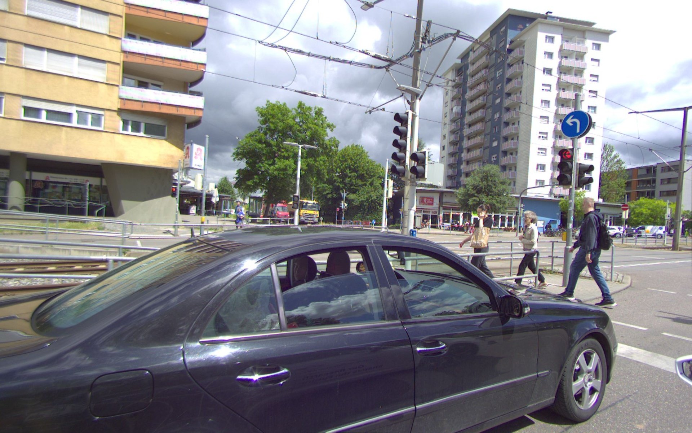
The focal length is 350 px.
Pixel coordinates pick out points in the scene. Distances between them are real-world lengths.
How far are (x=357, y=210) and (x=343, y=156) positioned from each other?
10.5m

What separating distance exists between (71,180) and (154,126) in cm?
691

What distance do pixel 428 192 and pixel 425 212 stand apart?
314 centimetres

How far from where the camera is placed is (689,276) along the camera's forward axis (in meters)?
10.2

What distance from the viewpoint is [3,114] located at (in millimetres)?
19344

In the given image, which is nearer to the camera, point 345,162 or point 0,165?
point 0,165

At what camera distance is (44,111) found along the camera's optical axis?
20.3 metres

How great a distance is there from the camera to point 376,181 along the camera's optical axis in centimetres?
6014

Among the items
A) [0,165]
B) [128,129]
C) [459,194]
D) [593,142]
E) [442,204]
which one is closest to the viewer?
[0,165]

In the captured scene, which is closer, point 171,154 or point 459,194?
point 171,154

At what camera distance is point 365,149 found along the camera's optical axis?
66.3 meters

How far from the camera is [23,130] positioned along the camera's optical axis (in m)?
19.7

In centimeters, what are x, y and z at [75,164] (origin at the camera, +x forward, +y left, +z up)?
(2418, 1863, 356)

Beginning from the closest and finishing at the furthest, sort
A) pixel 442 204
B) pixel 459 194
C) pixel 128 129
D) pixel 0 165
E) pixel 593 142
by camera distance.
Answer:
pixel 0 165 → pixel 128 129 → pixel 459 194 → pixel 442 204 → pixel 593 142

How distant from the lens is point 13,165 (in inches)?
800

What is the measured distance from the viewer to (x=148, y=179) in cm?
2367

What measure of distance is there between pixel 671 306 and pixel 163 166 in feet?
85.0

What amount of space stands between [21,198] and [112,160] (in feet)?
16.7

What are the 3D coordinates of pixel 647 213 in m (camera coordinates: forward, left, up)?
(58.69, -49.39, 0.86)

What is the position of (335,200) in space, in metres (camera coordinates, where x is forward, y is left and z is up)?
(63.14, 2.30, 3.17)

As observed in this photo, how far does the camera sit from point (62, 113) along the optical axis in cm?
2084

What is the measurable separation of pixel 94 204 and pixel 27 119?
21.3 ft

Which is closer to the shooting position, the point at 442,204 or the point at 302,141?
the point at 302,141
